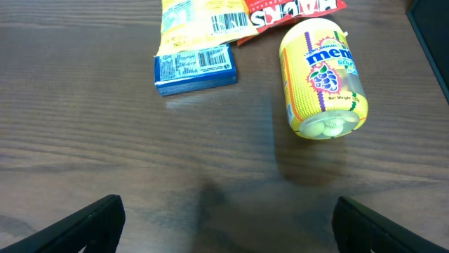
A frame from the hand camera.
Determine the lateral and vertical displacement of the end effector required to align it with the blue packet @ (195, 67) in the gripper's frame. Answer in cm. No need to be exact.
Move 3 cm left and 3 cm up.

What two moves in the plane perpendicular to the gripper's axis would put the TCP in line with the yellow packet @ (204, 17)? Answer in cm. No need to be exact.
Shift 2 cm left and 7 cm up.

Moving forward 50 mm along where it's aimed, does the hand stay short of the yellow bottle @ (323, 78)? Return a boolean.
True

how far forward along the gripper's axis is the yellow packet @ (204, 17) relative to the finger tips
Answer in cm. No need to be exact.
It's 19 cm.

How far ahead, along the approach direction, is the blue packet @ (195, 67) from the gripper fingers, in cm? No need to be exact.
Approx. 15 cm.

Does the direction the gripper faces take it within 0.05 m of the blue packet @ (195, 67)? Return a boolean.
True

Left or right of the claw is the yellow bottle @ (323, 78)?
Pretty sure it's right.

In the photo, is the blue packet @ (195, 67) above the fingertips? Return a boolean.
True.

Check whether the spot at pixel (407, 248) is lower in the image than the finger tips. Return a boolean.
True.

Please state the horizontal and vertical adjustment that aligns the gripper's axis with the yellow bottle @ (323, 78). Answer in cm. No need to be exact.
Shift 7 cm right and 3 cm up.

